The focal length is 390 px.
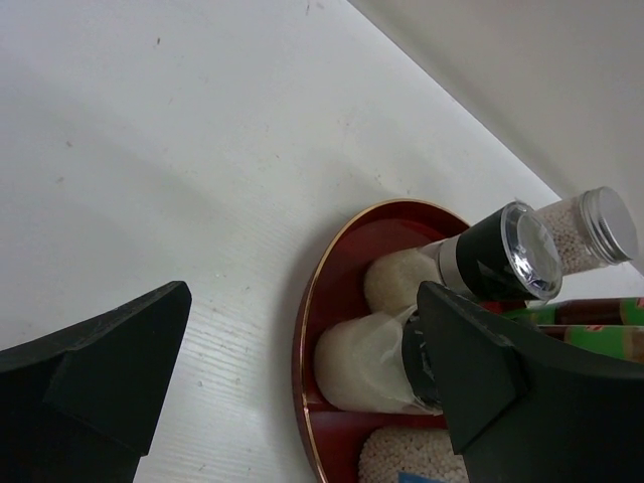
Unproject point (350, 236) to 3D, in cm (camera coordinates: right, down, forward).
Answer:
(3.1, -0.9, 33.4)

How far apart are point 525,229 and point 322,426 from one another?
0.601 ft

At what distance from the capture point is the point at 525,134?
583 millimetres

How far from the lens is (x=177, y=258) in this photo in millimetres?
251

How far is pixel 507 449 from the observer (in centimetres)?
8.2

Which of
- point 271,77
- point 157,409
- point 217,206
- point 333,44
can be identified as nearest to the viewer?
point 157,409

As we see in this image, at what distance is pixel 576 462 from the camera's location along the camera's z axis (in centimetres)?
6.5

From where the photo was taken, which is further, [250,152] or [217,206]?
[250,152]

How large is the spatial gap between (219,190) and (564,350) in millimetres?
244

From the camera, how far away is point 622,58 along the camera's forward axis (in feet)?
1.501

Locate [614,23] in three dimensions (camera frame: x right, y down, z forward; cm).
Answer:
(33.1, -24.7, 43.0)

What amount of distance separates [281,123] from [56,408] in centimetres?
29.5

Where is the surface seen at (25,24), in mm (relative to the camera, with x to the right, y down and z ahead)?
(-179, -138, 241)

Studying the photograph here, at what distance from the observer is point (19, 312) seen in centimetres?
19.7

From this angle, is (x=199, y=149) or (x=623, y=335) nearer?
(x=623, y=335)

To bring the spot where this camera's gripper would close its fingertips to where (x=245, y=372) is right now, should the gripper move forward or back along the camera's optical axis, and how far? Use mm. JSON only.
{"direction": "forward", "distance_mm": 104}

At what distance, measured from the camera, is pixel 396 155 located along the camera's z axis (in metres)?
0.414

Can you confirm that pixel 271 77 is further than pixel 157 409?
Yes

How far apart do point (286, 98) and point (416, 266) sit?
187 mm

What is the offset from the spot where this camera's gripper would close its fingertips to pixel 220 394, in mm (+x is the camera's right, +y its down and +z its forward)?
(-53, 74, 91)

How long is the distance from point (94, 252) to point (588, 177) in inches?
27.33

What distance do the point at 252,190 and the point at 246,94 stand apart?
0.288ft

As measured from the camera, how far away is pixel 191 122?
28.6cm

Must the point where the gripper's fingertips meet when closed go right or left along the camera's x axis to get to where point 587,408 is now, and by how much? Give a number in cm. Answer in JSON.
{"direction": "right", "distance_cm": 4.6}

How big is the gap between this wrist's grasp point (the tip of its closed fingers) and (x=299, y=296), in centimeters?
14.6

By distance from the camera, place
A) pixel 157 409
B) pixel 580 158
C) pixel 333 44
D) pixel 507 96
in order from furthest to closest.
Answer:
pixel 580 158, pixel 507 96, pixel 333 44, pixel 157 409

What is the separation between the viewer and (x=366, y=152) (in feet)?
1.270
